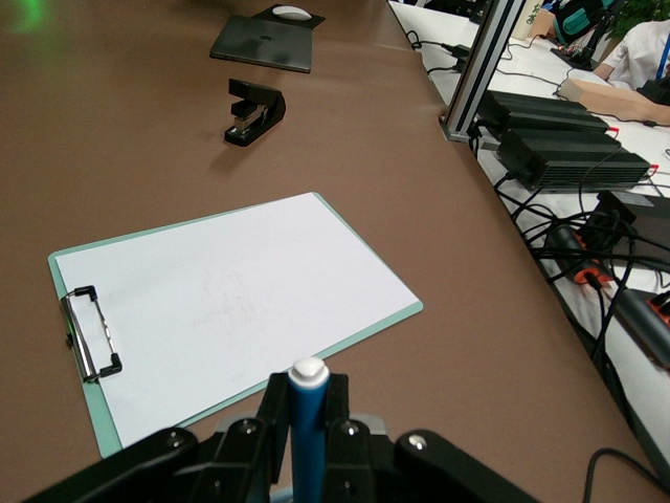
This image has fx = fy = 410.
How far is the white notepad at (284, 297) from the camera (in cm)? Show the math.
Physical span: about 28.1 cm
Opposite edges: (115, 344), (389, 269)
Span in pixels = sqrt((389 - 115)^2 + (344 - 269)^2) = 284 px
Distance = focal length * physical span / span in pixels = 410 * 28.1 / 284 = 40.6 cm
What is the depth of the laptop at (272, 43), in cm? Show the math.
Physical span: about 21.1 cm
Opposite edges: (219, 35), (311, 50)
Span in pixels = sqrt((311 - 219)^2 + (50 - 35)^2) = 93 px
Distance = focal length * physical span / span in pixels = 410 * 21.1 / 93 = 93.0 cm
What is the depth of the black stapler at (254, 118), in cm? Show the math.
Physical span: about 8.0 cm
Opposite edges: (253, 140), (258, 85)
Span in pixels = sqrt((258 - 253)^2 + (140 - 85)^2) = 55 px
Distance = focal length * physical span / span in pixels = 410 * 8.0 / 55 = 59.6 cm
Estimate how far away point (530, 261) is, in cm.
53.0
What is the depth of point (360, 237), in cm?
49.8
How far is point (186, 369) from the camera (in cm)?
32.7
